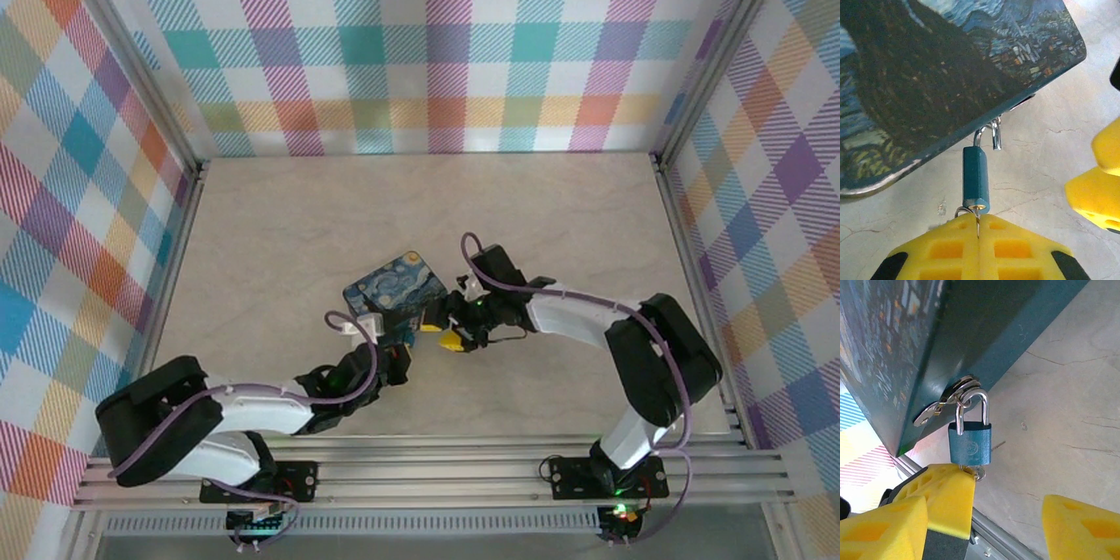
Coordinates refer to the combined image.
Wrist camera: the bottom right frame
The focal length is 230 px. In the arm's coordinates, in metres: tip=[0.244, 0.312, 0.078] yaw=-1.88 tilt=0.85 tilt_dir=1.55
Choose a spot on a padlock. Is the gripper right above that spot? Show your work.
Padlock: pixel (970, 445)
Where the gripper would land: (1072, 430)
Gap right in the picture ≈ -0.036 m
Gap up in the picture ≈ -0.006 m
Picture right, in the arm's axes = (cos(yaw), sin(yaw)) = (cos(-1.88), sin(-1.88)) = (-0.304, -0.953)
Picture up, in the arm's axes = (-sin(yaw), cos(yaw)) = (0.953, -0.304)
Move = gap right × picture right + gap up × picture up = -0.036 × (-0.304, -0.953) + (-0.006) × (0.953, -0.304) = (0.005, 0.036) m
Target = tip + move = (0.244, 0.312) + (0.005, 0.036) = (0.249, 0.348) m
Distance to move = √(0.005² + 0.036²) = 0.036 m
Lined up (within 0.02 m)? 0.036 ≥ 0.02, so no
